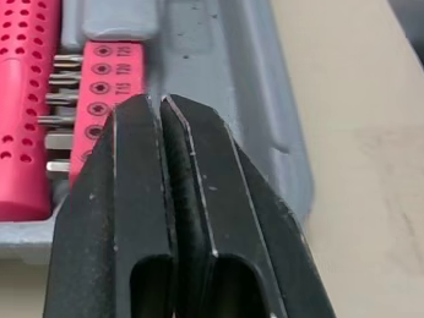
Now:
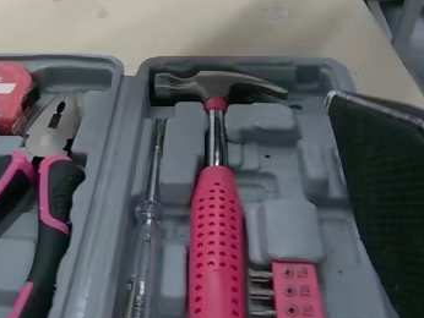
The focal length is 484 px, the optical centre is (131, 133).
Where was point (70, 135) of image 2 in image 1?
out of view
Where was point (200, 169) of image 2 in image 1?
out of view
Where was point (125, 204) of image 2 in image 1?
out of view
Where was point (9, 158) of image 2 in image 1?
out of view
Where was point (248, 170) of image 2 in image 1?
out of view
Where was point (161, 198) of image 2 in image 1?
out of view
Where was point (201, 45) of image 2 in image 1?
out of view
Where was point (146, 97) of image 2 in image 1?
out of view
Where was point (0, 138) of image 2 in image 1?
out of view
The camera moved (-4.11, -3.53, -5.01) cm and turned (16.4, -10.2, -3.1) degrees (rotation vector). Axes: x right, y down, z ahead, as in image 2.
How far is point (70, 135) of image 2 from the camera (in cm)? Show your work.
In image 1: out of view, so can't triangulate
Depth by eye ≈ 25.1 cm
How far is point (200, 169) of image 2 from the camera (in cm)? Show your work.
In image 1: out of view, so can't triangulate
Depth by eye ≈ 23.1 cm
